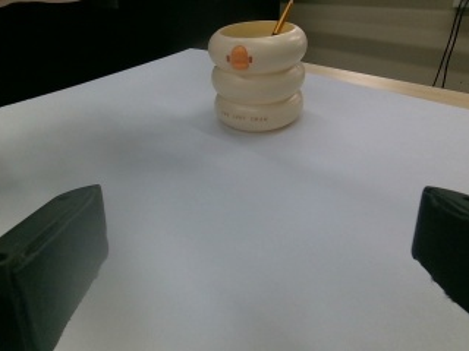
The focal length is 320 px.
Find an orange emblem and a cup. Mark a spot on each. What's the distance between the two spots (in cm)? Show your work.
Orange emblem: pixel (239, 59), depth ~ 29.7 cm
Cup: pixel (258, 72), depth ~ 30.5 cm
Difference across the image ~ 2.1 cm
Depth difference = 30.5 - 29.7 = 0.8 cm
Straight-line distance = sqrt(difference across the image**2 + depth difference**2) = sqrt(2.1**2 + 0.8**2) = 2.2 cm
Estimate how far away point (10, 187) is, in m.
0.303
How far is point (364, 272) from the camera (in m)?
0.194
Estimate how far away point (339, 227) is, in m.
0.226
